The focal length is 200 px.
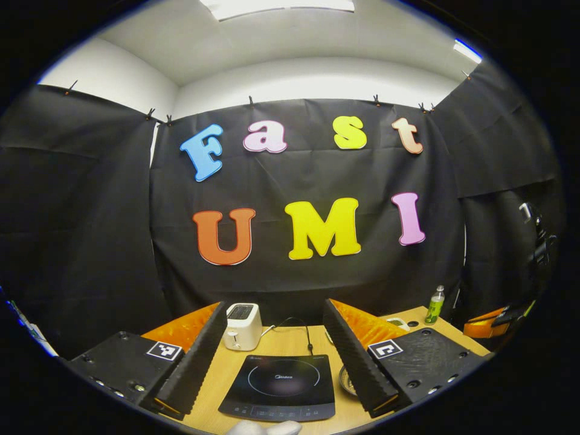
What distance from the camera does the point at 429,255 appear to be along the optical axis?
780mm

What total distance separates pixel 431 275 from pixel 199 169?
1376 millimetres

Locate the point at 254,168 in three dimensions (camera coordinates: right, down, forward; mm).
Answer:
(-175, -277, 913)

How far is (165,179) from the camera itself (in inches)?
35.58

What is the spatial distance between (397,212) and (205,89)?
77.60 inches

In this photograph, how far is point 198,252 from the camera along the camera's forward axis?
86.0 centimetres

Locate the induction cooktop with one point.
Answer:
(280, 386)

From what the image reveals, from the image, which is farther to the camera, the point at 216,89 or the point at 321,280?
the point at 216,89

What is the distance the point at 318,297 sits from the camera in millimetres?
830

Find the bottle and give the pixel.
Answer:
(435, 304)

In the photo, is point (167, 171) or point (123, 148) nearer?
point (123, 148)

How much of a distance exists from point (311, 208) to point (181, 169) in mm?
738

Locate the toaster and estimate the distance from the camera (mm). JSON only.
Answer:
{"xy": [241, 326], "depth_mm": 529}

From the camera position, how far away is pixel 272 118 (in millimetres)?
938

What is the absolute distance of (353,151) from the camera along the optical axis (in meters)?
0.908

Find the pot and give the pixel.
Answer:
(345,380)

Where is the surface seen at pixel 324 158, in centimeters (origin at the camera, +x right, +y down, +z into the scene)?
(17.1, -32.9, 90.3)

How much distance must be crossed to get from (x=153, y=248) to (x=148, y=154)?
0.600m

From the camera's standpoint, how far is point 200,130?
3.080 feet

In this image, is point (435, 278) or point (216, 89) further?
point (216, 89)

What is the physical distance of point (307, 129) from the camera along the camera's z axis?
3.040 feet
